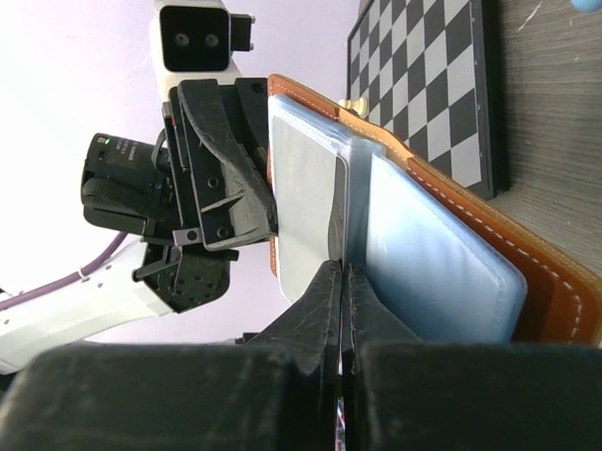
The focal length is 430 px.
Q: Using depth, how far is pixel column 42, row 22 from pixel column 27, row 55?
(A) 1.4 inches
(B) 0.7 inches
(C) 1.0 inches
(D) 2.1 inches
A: (D)
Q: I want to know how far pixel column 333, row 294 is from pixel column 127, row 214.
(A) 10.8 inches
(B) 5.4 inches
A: (A)
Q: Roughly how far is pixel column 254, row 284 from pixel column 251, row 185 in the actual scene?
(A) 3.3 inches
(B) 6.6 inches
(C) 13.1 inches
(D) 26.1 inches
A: (D)
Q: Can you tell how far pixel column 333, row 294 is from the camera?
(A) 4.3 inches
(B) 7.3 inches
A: (A)
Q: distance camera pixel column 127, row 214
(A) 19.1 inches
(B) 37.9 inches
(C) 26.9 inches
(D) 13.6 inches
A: (D)
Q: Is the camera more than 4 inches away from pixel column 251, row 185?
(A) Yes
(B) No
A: (A)
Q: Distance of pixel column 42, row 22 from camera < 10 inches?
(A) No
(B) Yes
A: (A)
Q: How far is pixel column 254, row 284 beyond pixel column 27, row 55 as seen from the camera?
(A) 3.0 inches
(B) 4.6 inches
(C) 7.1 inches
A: (C)
